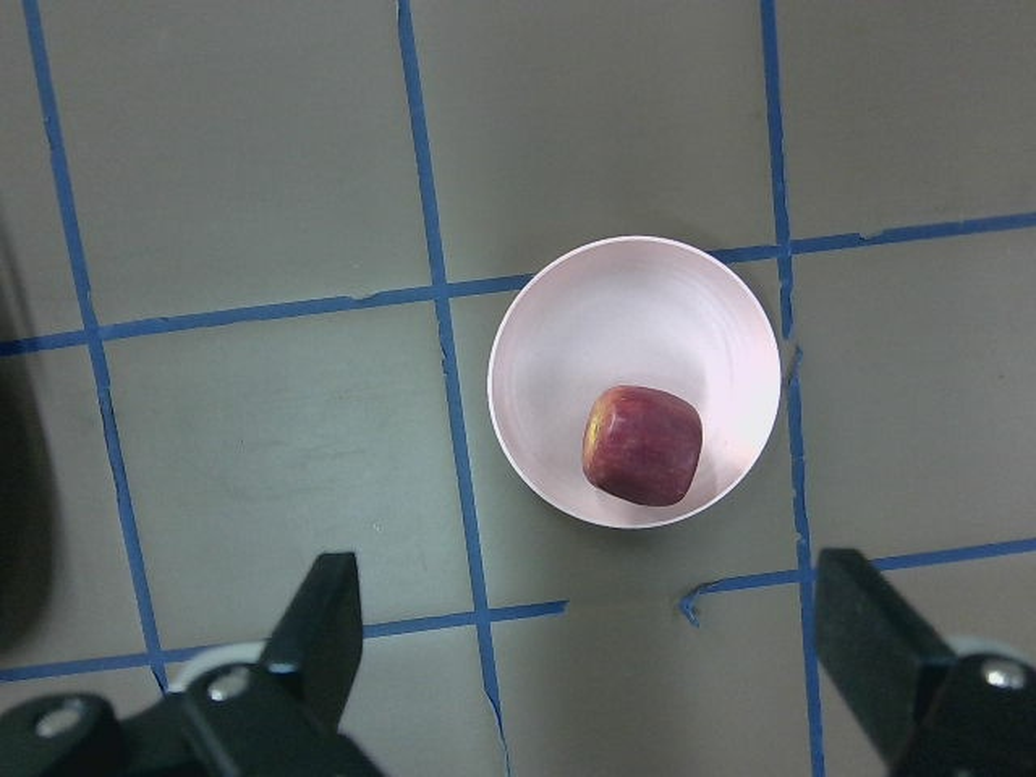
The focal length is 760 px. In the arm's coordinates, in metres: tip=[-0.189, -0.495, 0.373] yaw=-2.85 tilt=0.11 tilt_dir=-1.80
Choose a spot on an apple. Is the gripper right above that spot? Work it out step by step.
Apple: at (641, 437)
Going straight down, the gripper lands at: (531, 385)
Gap right in the picture ≈ 0.064 m
Gap up in the picture ≈ -0.027 m
Picture right, in the arm's axes = (cos(yaw), sin(yaw)) = (cos(-2.85), sin(-2.85)) = (-0.958, -0.287)
Picture up, in the arm's axes = (-sin(yaw), cos(yaw)) = (0.287, -0.958)
Move = gap right × picture right + gap up × picture up = 0.064 × (-0.958, -0.287) + (-0.027) × (0.287, -0.958) = (-0.069, 0.007) m
Target = tip + move = (-0.189, -0.495) + (-0.069, 0.007) = (-0.258, -0.488) m
Distance to move = √((-0.069)² + 0.007²) = 0.069 m
Lined up (within 0.02 m)? 0.069 ≥ 0.02, so no
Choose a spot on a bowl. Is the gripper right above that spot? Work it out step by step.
Bowl: at (638, 311)
Going straight down, the gripper lands at: (531, 385)
Gap right in the picture ≈ 0.074 m
Gap up in the picture ≈ 0.049 m
Picture right, in the arm's axes = (cos(yaw), sin(yaw)) = (cos(-2.85), sin(-2.85)) = (-0.958, -0.287)
Picture up, in the arm's axes = (-sin(yaw), cos(yaw)) = (0.287, -0.958)
Move = gap right × picture right + gap up × picture up = 0.074 × (-0.958, -0.287) + 0.049 × (0.287, -0.958) = (-0.057, -0.068) m
Target = tip + move = (-0.189, -0.495) + (-0.057, -0.068) = (-0.246, -0.563) m
Distance to move = √((-0.057)² + (-0.068)²) = 0.089 m
Lined up (within 0.02 m)? 0.089 ≥ 0.02, so no
